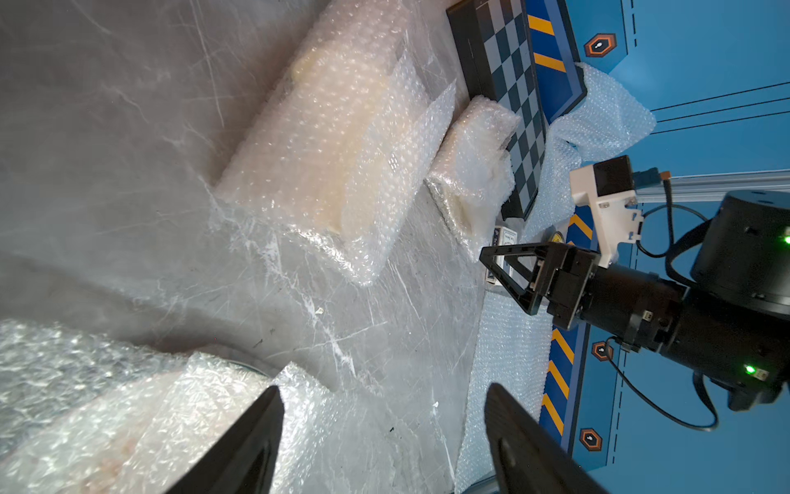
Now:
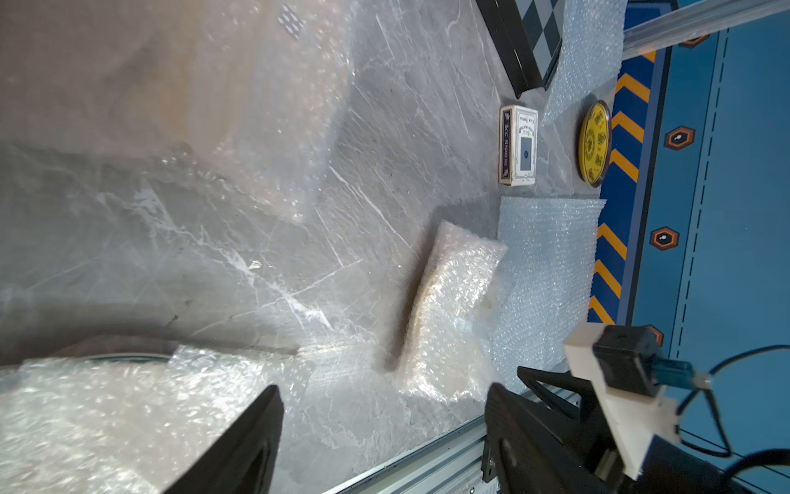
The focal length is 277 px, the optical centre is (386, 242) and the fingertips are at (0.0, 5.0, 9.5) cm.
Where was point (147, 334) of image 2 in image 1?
[241, 350]
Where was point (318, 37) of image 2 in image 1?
[404, 172]
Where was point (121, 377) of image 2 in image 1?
[238, 380]
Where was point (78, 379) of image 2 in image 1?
[215, 374]
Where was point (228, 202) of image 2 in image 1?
[316, 260]
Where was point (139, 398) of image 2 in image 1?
[241, 400]
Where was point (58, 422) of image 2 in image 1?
[191, 406]
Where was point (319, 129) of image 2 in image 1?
[391, 226]
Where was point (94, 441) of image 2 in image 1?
[201, 429]
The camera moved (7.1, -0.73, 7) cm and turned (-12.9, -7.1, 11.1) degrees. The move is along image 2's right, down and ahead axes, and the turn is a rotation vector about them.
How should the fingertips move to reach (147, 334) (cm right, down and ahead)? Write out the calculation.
In image 1: (241, 350)
Lens distortion: small
With the camera's turn undone = (241, 350) rotated by (12.9, 7.1, -11.1) degrees = (305, 299)
Disparity in x = 305 - 147 = 158 px
Pixels from centre = 305 - 386 = -81 px
Depth = (focal length × move right - pixels from centre × move ahead) / disparity = (277 × 7.1 - (-81) × 7) / 158 = (1966.7 - (-567)) / 158 = 2533.7 / 158 = 16.0 cm
Right of the camera ≈ -13.8 cm
Down from the camera ≈ 5.0 cm
From the fingertips = (right, down, depth) - fingertips = (-13.8, 5.0, 16.0) - (0.0, 5.0, 9.5) = (-13.8, 0.0, 6.5) cm
Would closing now pinch that exact spot? no
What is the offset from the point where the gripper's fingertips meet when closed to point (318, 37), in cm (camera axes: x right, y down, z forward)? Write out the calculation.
In image 1: (404, 172)
Lens distortion: small
With the camera's turn undone = (404, 172) rotated by (12.9, 7.1, -11.1) degrees = (420, 93)
Disparity in x = 420 - 318 = 102 px
Pixels from centre = 420 - 386 = 34 px
Depth = (focal length × move right - pixels from centre × move ahead) / disparity = (277 × 7.1 - 34 × 7) / 102 = (1966.7 - 238) / 102 = 1728.7 / 102 = 16.9 cm
Right of the camera ≈ -4.2 cm
Down from the camera ≈ -11.8 cm
From the fingertips = (right, down, depth) - fingertips = (-4.2, -11.8, 16.9) - (0.0, 5.0, 9.5) = (-4.2, -16.8, 7.4) cm
Would closing now pinch that exact spot? no
